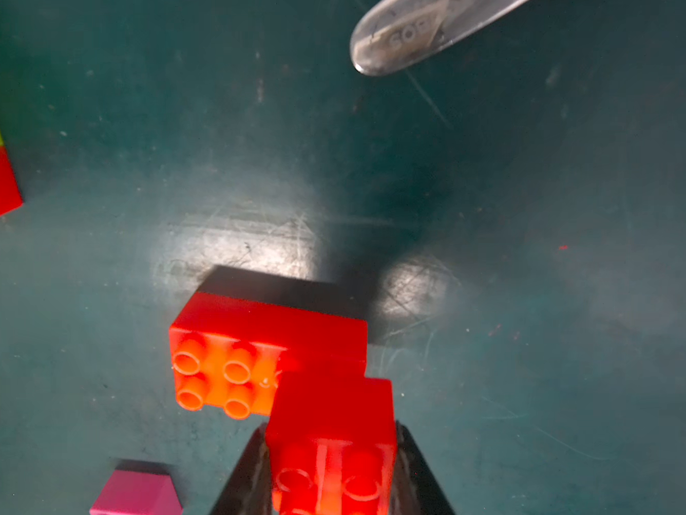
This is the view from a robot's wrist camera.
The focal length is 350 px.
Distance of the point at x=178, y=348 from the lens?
10.4 cm
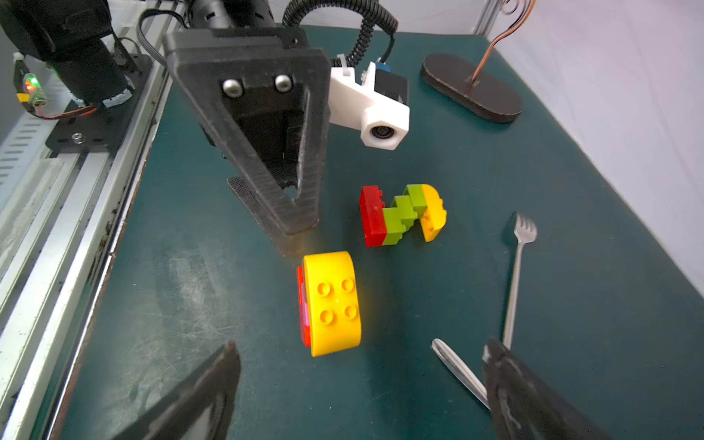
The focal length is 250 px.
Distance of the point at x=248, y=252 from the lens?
28.2 cm
